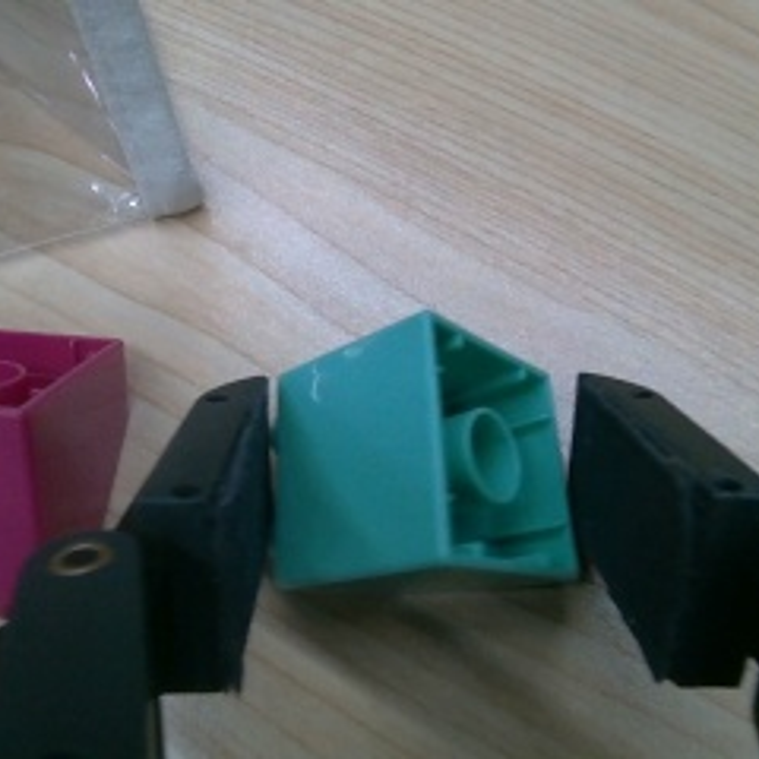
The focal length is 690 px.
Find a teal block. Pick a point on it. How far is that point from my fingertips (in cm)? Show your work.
Where the fingertips would meet: at (416, 420), depth ≈ 11.2 cm
Teal block: at (422, 498), depth ≈ 7.2 cm
Ahead = object depth - fingertip depth = 7.2 - 11.2 = -4.0 cm
Right of the fingertips ≈ -0.3 cm
Down from the fingertips ≈ 0.6 cm
Total distance = sqrt(ahead^2 + right^2 + down^2) = sqrt((-4.0)^2 + (-0.3)^2 + 0.6^2) = 4.1 cm
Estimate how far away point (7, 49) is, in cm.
14.6
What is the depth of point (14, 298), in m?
0.123
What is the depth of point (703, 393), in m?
0.115
